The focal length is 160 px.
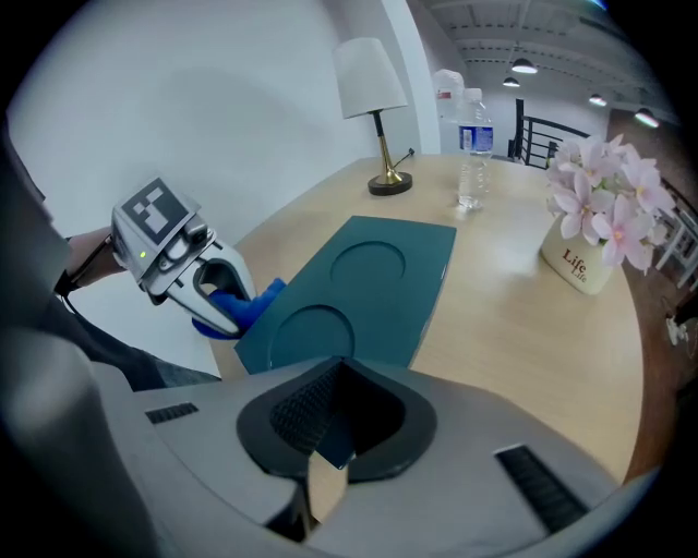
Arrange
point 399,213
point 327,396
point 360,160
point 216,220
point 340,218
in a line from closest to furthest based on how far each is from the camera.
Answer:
point 327,396
point 399,213
point 340,218
point 216,220
point 360,160

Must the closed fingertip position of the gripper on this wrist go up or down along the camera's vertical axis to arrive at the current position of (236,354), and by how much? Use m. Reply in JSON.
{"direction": "down", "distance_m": 0.075}

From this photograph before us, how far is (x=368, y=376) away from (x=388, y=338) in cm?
4.7

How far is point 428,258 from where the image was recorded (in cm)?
14.5

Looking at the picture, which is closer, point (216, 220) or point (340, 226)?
point (340, 226)

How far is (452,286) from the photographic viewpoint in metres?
0.198

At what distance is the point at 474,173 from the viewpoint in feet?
0.768

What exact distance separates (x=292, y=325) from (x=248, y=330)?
0.191ft

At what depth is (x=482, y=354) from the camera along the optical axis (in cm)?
13.5

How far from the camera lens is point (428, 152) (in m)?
0.915

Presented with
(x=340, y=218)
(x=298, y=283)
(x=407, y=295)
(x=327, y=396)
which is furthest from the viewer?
(x=340, y=218)

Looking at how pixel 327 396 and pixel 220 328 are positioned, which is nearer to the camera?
pixel 327 396

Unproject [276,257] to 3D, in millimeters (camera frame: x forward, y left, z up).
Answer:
(375, 166, 45)

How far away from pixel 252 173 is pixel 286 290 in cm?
58.0

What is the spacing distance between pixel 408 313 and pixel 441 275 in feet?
0.156

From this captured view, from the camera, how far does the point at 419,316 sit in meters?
0.123

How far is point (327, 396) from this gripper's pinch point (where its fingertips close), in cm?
2.8

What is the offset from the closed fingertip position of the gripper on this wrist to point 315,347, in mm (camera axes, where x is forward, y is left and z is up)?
(22, 18, -5)

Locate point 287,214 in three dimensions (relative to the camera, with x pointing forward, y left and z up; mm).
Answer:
(550, 209, 224)

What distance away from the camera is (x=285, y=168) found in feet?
1.884

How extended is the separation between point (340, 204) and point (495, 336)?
0.463 m

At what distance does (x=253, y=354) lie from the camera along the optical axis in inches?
5.62

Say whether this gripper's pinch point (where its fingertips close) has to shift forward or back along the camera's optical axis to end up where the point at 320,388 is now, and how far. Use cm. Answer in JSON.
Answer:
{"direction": "back", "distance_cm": 2.6}

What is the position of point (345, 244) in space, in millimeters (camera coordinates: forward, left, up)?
(188, 1, 37)

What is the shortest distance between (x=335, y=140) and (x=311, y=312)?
2.938 feet

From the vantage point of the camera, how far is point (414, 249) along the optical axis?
6.08 inches

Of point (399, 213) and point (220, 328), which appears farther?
point (399, 213)
